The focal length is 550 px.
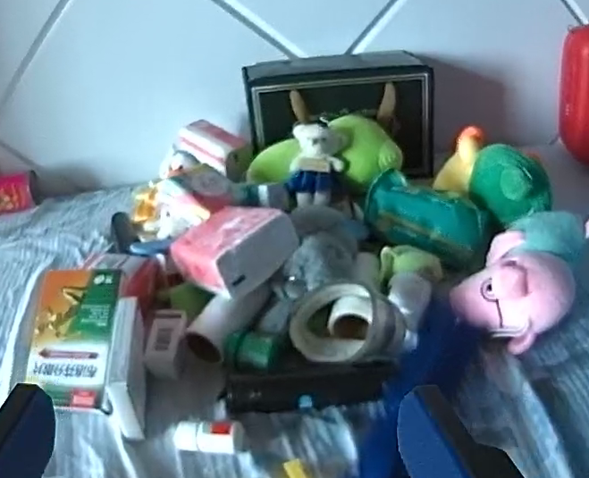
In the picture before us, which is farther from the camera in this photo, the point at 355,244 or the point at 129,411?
the point at 355,244

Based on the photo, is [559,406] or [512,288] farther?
[512,288]

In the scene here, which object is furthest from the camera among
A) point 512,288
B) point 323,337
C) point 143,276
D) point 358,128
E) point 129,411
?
point 358,128

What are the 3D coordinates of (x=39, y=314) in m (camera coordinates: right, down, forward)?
(-0.252, 0.076, 0.505)

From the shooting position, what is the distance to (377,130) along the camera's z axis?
71.4 centimetres

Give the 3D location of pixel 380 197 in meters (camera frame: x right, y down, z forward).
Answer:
(0.100, -0.047, 0.637)

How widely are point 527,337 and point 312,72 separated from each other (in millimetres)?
481

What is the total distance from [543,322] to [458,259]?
6.30 inches

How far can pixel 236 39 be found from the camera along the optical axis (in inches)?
33.54

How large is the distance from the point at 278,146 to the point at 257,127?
0.082m

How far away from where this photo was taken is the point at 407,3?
0.850 meters

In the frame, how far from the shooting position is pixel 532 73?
0.925m

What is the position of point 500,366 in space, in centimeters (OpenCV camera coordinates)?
(19.8, 11.9, 48.8)

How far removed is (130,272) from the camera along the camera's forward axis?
58.4cm

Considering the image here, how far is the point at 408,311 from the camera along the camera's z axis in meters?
0.508

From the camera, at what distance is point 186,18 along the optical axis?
2.705 ft

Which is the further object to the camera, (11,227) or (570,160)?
(570,160)

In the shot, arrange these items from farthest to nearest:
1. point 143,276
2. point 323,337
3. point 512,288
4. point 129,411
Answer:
point 143,276, point 323,337, point 512,288, point 129,411

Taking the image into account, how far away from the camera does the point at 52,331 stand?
494mm

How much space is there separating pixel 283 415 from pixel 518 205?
37.5 cm

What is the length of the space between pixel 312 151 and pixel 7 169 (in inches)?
23.25

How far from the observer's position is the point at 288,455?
423 mm

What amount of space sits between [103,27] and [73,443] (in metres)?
0.660
